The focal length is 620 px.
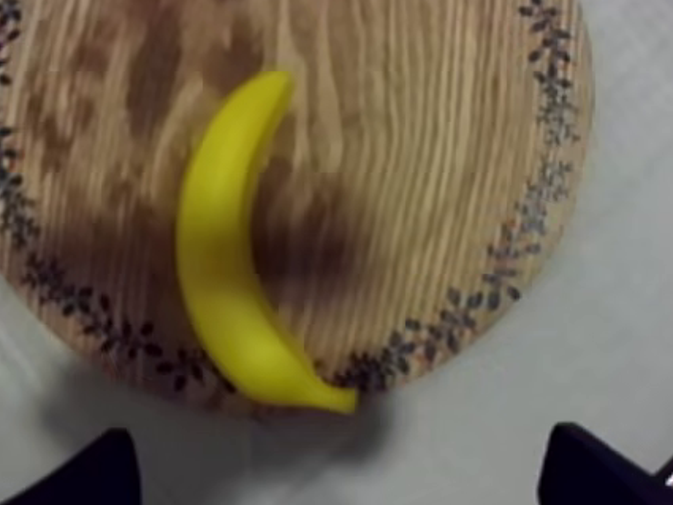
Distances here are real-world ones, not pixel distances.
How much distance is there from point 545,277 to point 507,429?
0.083 meters

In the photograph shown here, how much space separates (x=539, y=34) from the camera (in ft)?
0.922

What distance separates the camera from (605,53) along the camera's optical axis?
0.292 m

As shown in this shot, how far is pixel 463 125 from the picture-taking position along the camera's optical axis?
0.288 metres

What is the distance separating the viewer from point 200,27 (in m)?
0.279

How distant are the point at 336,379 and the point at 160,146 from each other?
14.0cm

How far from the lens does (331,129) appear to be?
28.6cm

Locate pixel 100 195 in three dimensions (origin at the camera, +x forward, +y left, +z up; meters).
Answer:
(0.282, 0.115, 0.028)

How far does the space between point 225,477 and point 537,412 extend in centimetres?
16.9

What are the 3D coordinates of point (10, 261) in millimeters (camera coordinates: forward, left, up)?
(277, 164, -4)

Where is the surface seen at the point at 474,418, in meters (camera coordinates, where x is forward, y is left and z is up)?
(0.305, -0.072, -0.086)

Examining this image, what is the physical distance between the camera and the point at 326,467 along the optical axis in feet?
1.000

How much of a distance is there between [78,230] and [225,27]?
122 mm

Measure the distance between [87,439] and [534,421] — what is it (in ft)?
0.786

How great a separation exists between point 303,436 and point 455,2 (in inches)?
9.13

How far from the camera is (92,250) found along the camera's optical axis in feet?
0.928

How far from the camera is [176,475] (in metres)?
0.302

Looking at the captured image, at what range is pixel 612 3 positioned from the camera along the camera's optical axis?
11.41 inches
